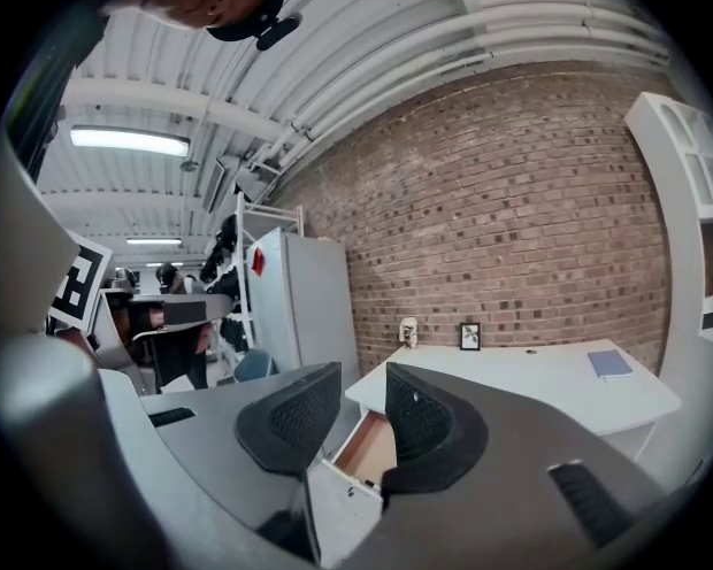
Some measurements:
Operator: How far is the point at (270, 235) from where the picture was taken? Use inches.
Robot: 34.2
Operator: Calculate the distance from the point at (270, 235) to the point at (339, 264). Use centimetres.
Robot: 49.1
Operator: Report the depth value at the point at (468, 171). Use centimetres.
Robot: 74.8
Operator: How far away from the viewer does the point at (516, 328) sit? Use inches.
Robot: 26.6
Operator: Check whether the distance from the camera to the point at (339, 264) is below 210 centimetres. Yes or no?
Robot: yes
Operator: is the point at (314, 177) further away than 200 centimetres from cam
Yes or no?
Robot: no
